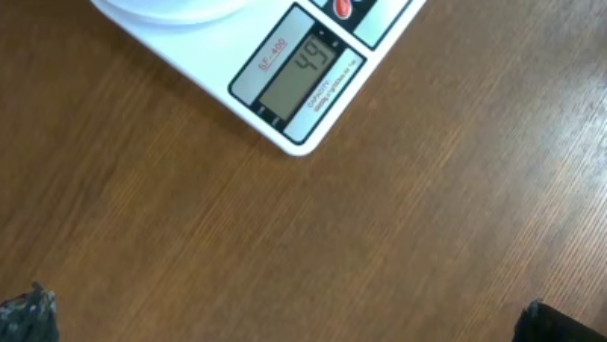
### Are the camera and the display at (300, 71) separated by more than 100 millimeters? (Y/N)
Y

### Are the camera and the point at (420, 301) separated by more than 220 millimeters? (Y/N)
Y

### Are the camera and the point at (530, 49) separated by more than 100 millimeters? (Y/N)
Y

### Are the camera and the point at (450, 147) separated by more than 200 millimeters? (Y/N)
Y

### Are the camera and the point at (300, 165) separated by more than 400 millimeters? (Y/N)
N

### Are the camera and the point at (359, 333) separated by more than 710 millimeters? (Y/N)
N

